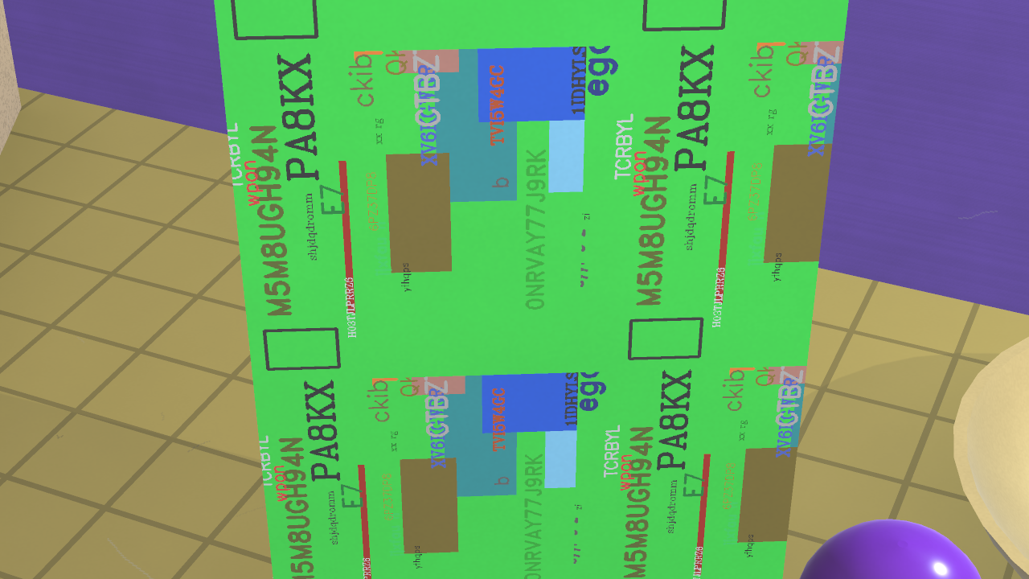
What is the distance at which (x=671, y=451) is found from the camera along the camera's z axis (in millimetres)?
302

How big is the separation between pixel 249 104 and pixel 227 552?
0.17 meters

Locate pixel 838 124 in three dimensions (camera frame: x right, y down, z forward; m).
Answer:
(0.157, -0.080, 0.853)

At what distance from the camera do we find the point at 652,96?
263mm

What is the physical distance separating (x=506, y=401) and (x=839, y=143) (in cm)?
59.3

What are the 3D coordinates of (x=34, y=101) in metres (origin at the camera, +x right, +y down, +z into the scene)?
(-0.161, -0.063, 0.590)

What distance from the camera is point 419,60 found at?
0.848 feet

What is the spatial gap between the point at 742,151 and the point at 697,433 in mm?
55

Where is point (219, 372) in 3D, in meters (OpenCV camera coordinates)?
(-0.078, 0.022, 0.463)

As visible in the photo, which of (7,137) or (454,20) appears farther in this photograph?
(7,137)

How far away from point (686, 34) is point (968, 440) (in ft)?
0.56

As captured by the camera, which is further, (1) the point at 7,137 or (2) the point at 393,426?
(1) the point at 7,137

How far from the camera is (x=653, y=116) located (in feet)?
0.87

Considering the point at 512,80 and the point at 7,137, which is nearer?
the point at 512,80

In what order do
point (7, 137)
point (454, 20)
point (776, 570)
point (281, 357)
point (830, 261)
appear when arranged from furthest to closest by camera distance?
point (830, 261) > point (7, 137) > point (776, 570) > point (281, 357) > point (454, 20)

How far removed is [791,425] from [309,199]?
0.302ft

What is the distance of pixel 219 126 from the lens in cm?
101.7

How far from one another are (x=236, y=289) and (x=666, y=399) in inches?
8.92

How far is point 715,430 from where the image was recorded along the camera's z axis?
0.30m

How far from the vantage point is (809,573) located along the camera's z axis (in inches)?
14.00

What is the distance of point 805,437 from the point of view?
0.44m

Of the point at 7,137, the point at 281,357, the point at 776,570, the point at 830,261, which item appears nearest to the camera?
the point at 281,357

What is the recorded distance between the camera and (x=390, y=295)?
0.28 m
